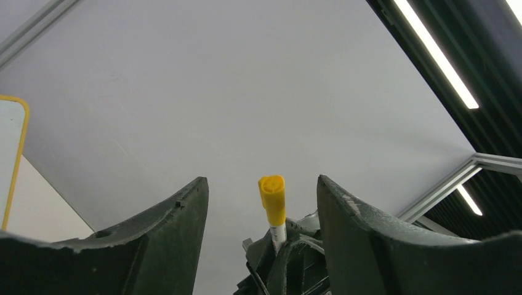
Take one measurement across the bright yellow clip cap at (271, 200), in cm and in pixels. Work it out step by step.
Real size: about 1.1 cm
Edges: (262, 202), (284, 199)
Apparent size = sqrt((284 - 262)^2 + (202 - 199)^2) = 22 px
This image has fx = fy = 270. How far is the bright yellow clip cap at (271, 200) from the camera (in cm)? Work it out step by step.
Distance from the camera = focal length * real size / apparent size = 270 * 1.1 / 22 = 13.5 cm
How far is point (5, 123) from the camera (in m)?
0.35
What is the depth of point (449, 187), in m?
0.75
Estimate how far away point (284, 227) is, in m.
0.17
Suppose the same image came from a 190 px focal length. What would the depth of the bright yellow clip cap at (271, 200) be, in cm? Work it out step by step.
Distance from the camera = focal length * real size / apparent size = 190 * 1.1 / 22 = 9.5 cm
